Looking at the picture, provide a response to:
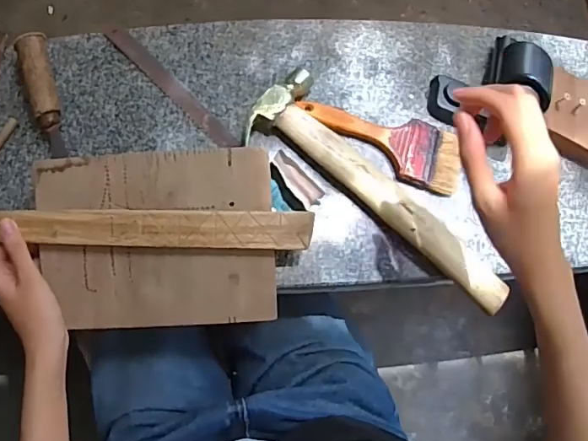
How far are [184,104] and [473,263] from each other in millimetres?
337

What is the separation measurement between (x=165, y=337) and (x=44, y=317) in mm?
180

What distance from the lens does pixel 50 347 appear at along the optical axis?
0.399m

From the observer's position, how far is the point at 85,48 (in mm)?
527

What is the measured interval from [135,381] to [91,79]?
34.2cm

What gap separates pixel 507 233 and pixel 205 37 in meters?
0.387

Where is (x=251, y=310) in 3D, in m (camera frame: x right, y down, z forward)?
(-0.038, 0.083, 0.473)

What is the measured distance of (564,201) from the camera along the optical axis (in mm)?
552

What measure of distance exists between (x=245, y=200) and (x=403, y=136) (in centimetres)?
18.5

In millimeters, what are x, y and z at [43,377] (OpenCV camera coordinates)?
(-211, 137, 392)

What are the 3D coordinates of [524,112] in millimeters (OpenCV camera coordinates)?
(156, -71, 315)

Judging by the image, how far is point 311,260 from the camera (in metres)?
0.503

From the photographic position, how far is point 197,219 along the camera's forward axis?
44.2cm

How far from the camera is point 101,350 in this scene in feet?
1.839

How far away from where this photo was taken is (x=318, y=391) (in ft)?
1.724

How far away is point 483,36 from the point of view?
58.9 cm

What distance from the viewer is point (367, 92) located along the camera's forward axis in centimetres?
55.1
